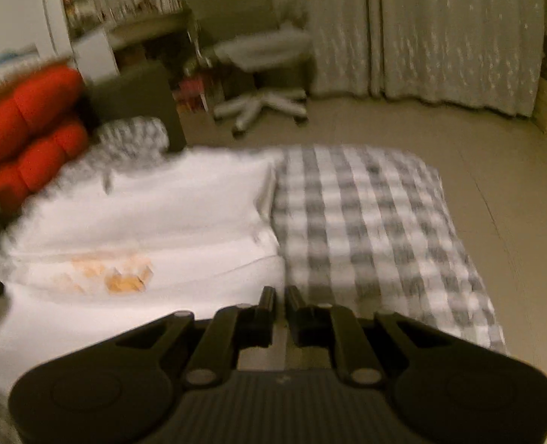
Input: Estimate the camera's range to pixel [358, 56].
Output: 145.7 centimetres.
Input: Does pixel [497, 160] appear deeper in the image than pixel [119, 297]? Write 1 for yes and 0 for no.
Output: 1
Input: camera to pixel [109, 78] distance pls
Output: 57.3 centimetres.
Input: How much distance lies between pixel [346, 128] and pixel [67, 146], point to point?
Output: 123.0 centimetres.
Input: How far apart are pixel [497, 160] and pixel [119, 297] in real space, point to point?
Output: 151.1 centimetres.
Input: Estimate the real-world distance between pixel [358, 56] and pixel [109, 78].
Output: 144.8 centimetres.
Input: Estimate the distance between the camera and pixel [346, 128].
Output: 133.7 centimetres.
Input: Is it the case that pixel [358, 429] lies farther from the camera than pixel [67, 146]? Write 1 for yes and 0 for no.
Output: 0
